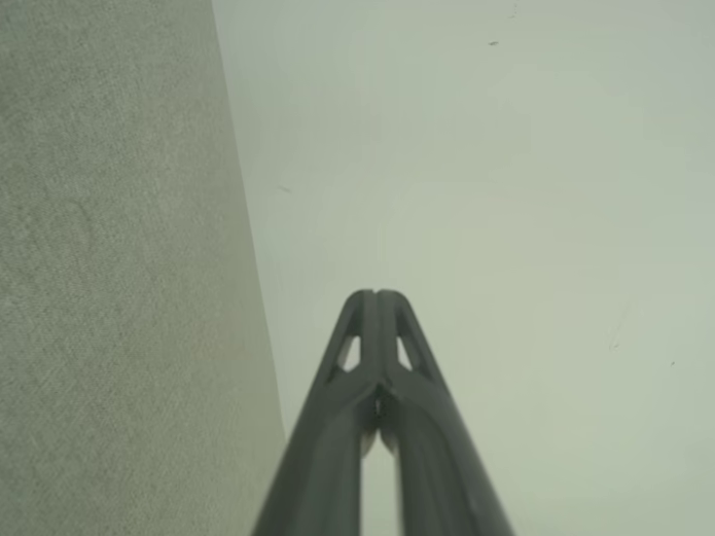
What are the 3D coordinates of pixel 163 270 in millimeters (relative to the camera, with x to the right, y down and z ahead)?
(-108, 1, 276)

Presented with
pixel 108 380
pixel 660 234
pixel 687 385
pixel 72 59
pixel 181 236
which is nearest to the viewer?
pixel 72 59

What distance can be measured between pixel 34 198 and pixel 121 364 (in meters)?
0.092

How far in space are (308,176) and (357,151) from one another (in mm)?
60

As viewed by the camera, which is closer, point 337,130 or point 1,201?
point 1,201

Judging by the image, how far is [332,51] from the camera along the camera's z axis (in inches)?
19.20

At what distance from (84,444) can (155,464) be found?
69mm

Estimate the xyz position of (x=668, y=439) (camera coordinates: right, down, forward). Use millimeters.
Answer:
(413, 228, 639)

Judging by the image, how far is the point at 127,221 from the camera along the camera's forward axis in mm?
240

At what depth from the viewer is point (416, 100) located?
49.2 centimetres

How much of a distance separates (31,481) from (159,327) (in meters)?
0.105

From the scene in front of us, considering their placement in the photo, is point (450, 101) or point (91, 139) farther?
point (450, 101)

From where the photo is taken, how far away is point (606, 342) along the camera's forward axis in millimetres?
588

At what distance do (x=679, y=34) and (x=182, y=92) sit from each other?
1.400 ft

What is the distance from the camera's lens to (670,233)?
0.519 metres

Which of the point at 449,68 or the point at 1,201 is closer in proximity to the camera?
the point at 1,201

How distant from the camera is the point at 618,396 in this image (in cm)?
61.6

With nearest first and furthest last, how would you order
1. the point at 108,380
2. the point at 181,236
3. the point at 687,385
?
the point at 108,380, the point at 181,236, the point at 687,385

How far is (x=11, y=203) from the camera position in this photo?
0.167 meters

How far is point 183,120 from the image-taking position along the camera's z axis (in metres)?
0.309

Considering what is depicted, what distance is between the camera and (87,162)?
0.687 ft

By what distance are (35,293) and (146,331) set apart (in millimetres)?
83

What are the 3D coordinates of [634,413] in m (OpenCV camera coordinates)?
(0.357, 0.187, 0.625)
